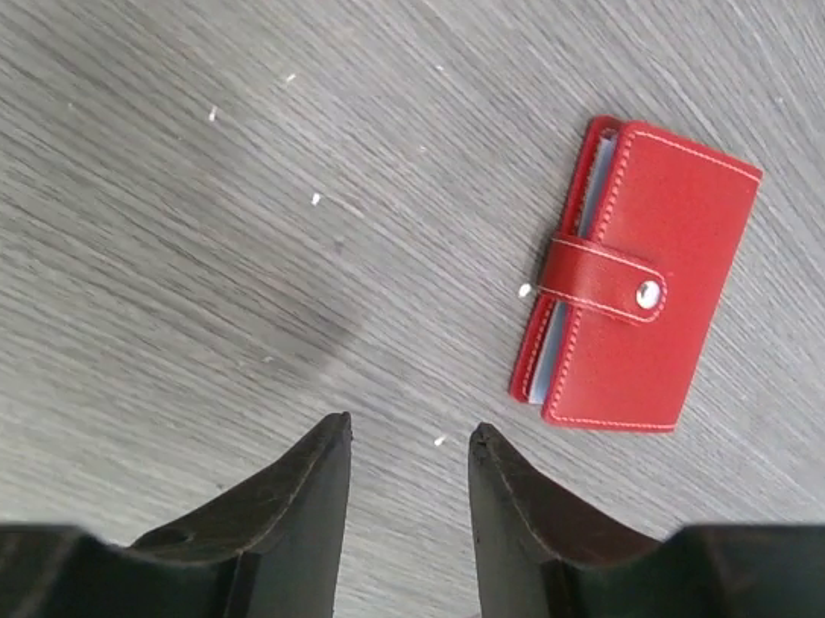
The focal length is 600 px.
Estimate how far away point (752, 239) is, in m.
0.25
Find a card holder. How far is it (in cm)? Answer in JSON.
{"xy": [660, 348], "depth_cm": 22.0}
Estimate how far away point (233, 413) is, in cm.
18.2
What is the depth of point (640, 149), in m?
0.19
